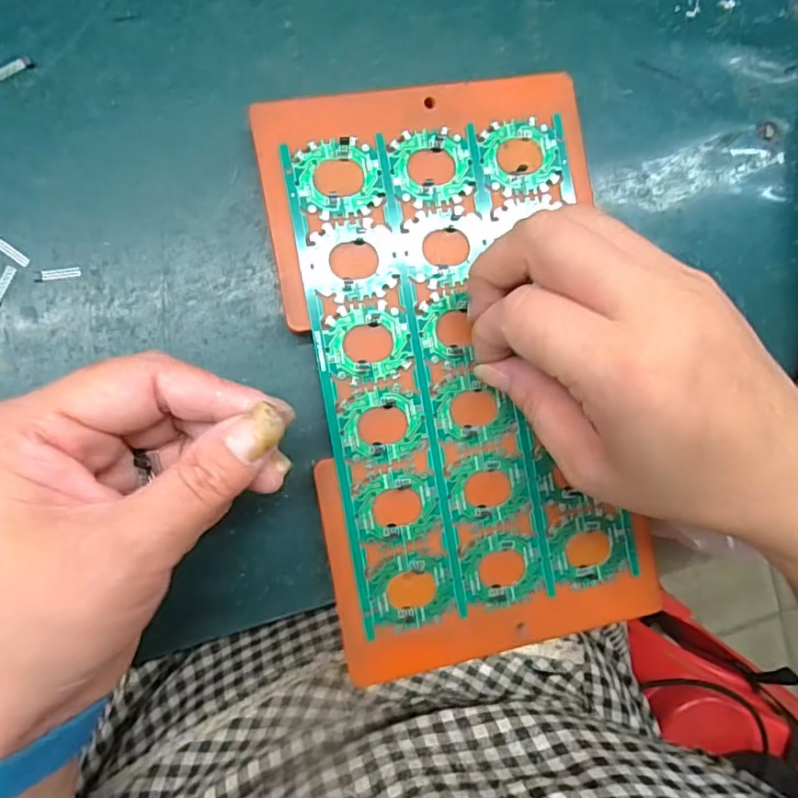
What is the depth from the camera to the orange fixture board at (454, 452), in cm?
23.8
